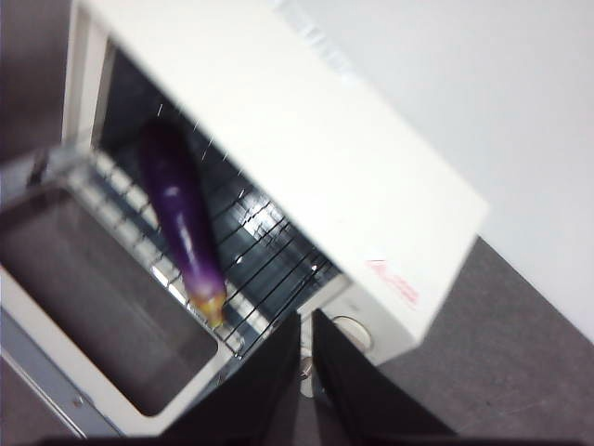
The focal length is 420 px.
Q1. How much jaw opening does the eggplant require? Reply in plain English.
A1. 0.040 m

Q2. I'd like the distance from the camera to the eggplant. Reply in plain English.
A2. Approximately 0.354 m.

Q3. Give an estimate of the overall length of the eggplant. Reply in plain English.
A3. It measures roughly 0.194 m.

Q4. What's the camera's distance to the oven? Reply in plain English.
A4. It's 0.349 m away.

